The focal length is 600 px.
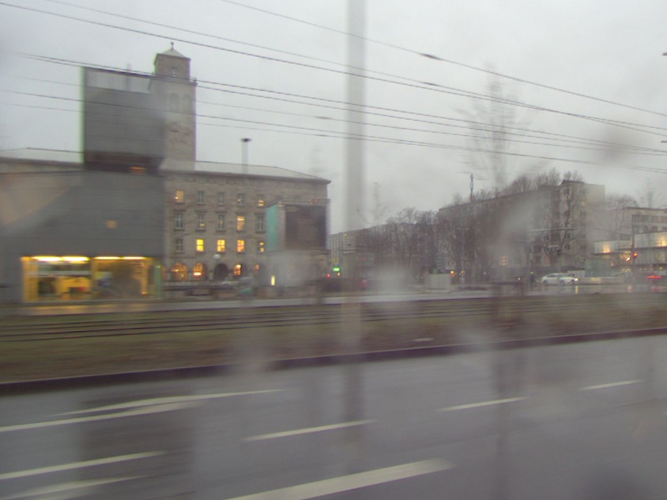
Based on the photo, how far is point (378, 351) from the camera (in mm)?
9545

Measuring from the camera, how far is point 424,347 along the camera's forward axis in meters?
9.89

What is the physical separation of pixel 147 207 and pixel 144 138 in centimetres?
413

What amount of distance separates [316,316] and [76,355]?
7.88m

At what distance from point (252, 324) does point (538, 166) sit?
25.0 feet

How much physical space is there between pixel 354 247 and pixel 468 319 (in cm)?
571

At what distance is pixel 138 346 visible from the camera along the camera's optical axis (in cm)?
1118

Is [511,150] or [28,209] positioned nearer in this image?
[511,150]

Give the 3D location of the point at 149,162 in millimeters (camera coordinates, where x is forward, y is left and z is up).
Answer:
(41501, 11916, 5536)

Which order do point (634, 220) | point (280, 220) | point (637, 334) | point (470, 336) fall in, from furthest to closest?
point (280, 220) > point (634, 220) > point (637, 334) > point (470, 336)

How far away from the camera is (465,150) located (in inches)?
505

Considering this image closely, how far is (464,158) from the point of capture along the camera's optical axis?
1293 cm

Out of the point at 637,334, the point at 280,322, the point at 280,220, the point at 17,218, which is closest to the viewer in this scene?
the point at 637,334

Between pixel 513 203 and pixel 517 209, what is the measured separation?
344 mm

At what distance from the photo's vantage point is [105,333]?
535 inches

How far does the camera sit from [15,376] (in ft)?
26.2

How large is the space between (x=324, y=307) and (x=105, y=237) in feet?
71.3

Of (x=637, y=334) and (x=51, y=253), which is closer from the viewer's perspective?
(x=637, y=334)

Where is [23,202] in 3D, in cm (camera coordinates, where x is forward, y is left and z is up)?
(3660, 1738, 257)

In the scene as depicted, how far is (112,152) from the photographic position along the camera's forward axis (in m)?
38.3

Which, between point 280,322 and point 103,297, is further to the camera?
point 103,297

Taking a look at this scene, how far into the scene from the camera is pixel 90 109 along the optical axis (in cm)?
3803

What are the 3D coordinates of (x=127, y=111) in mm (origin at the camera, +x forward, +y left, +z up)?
(38774, 12420, 8138)
